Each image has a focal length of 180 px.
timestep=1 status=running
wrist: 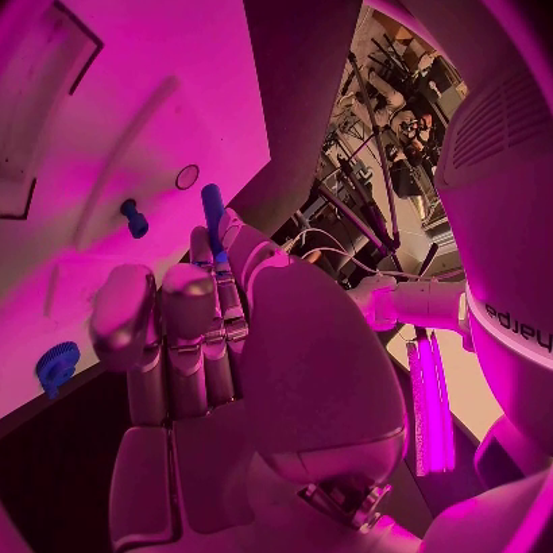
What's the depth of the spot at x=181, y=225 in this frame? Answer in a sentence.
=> The spot at x=181, y=225 lies at roughly 18.8 centimeters from the camera.
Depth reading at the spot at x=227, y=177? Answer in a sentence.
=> The range from the camera to the spot at x=227, y=177 is 19.2 centimeters.
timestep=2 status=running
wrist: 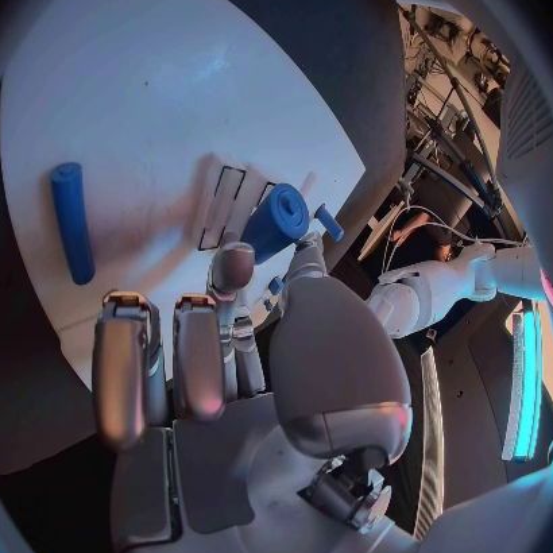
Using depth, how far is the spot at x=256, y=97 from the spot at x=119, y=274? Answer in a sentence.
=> Measured in 3D, the distance from the spot at x=256, y=97 to the spot at x=119, y=274 is 12.9 centimeters.
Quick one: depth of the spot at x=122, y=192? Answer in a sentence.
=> The spot at x=122, y=192 lies at roughly 7.0 centimeters from the camera.
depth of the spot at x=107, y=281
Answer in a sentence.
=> Measured from the camera, the spot at x=107, y=281 is 8.9 centimeters away.
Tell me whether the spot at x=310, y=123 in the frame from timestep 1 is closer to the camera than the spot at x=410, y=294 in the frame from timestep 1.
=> Yes
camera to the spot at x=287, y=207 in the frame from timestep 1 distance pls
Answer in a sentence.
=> Judging by eye, the spot at x=287, y=207 in the frame from timestep 1 is 54.6 centimeters from the camera.
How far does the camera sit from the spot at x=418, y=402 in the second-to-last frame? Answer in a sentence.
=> The spot at x=418, y=402 in the second-to-last frame has a depth from the camera of 41.5 centimeters.
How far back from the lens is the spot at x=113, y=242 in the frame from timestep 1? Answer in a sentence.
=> The depth of the spot at x=113, y=242 in the frame from timestep 1 is 11.1 centimeters.
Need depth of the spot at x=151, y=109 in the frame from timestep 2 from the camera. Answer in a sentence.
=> The camera's distance to the spot at x=151, y=109 in the frame from timestep 2 comes out to 5.8 centimeters.
